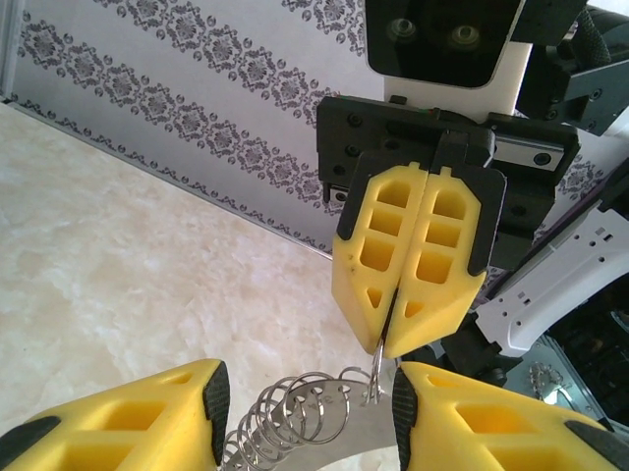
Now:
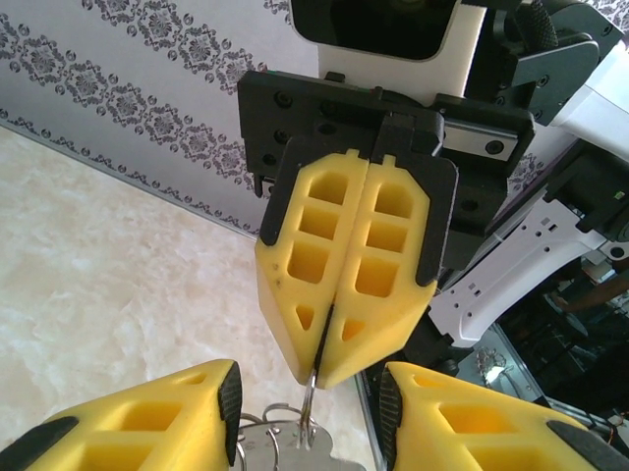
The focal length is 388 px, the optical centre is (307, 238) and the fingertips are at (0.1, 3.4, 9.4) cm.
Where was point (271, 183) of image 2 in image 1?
[339, 191]
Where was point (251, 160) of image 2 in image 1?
[322, 170]
